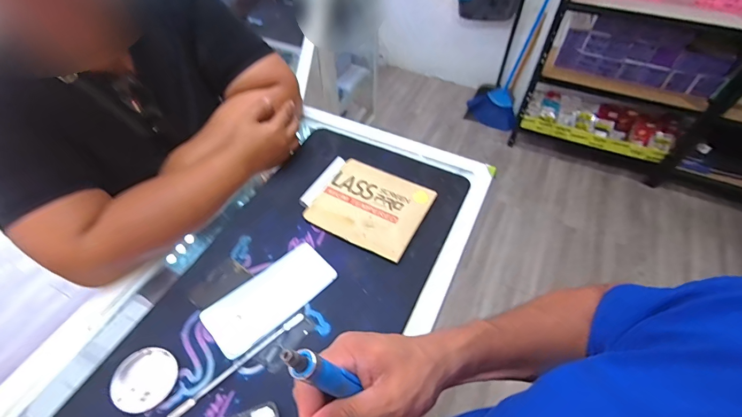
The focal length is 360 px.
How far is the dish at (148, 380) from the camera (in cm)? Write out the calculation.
Opposite edges: (110, 381), (177, 380)
Physical size parallel to the image plane ≈ 7.4 cm
Apparent size = sqrt((177 - 110)^2 + (381 - 380)^2) = 67 px
Depth = focal length * physical size / apparent size = 360 * 7.4 / 67 = 39.8 cm
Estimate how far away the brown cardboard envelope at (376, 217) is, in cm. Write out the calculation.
Opposite edges: (314, 182), (418, 229)
Physical size parallel to the image plane ≈ 17.2 cm
Apparent size = sqrt((418 - 314)^2 + (229 - 182)^2) = 114 px
Depth = focal length * physical size / apparent size = 360 * 17.2 / 114 = 54.3 cm
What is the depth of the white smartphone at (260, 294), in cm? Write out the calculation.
Opposite edges: (213, 339), (326, 261)
Physical size parallel to the image plane ≈ 17.7 cm
Apparent size = sqrt((326 - 213)^2 + (339 - 261)^2) = 137 px
Depth = focal length * physical size / apparent size = 360 * 17.7 / 137 = 46.5 cm
